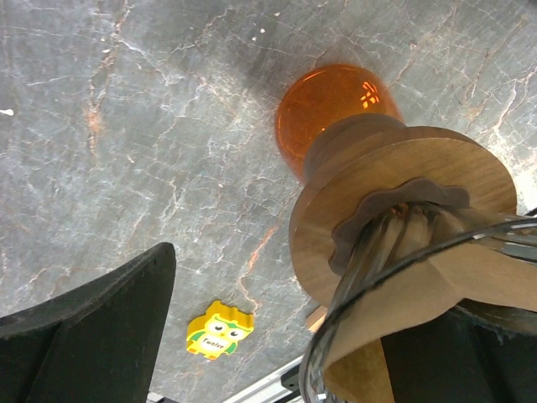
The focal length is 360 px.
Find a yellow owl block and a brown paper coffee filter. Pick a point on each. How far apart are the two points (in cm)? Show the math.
Yellow owl block: at (222, 327), depth ≈ 37.3 cm
Brown paper coffee filter: at (467, 273), depth ≈ 9.5 cm
Difference in the image plane ≈ 15.1 cm
Depth difference = 37.3 − 9.5 = 27.8 cm
Distance = √(difference in the image plane² + depth difference²) = √(15.1² + 27.8²) = 31.6 cm
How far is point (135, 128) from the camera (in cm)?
26.5
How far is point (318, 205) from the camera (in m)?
0.15
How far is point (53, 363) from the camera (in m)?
0.07
